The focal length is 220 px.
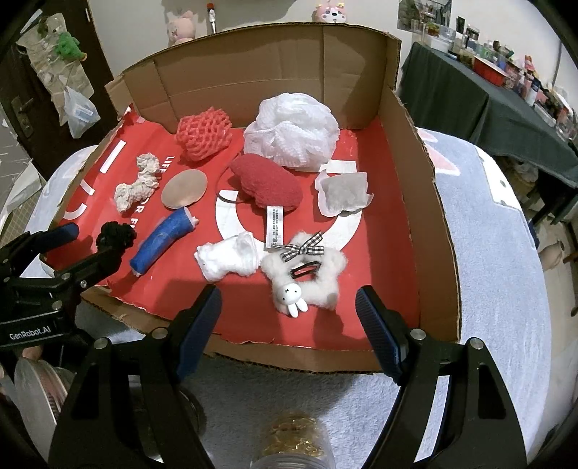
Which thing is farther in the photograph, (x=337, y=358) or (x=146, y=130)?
(x=146, y=130)

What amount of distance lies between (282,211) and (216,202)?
7.1 centimetres

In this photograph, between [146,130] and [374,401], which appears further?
[146,130]

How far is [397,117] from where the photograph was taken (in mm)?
167

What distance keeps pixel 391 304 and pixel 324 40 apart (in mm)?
252

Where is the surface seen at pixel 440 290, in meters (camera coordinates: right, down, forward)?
(0.080, 0.032, 0.093)

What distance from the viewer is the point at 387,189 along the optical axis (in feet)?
0.602

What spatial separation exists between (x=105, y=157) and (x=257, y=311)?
0.282m

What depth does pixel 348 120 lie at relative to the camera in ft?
0.809

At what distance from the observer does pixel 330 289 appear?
14.6 centimetres

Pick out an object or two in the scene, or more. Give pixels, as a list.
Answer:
- plastic bag (78,109)
- pale blue towel (498,260)
- dark-green-covered table (480,108)

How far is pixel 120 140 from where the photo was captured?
0.237 m

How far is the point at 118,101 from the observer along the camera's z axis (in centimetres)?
21.0

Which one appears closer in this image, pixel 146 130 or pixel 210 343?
pixel 210 343

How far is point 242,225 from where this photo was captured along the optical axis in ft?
0.634

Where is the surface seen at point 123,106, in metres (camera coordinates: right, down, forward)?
(-0.239, -0.181, 0.221)

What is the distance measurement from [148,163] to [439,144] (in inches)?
14.90

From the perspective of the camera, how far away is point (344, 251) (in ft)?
0.567
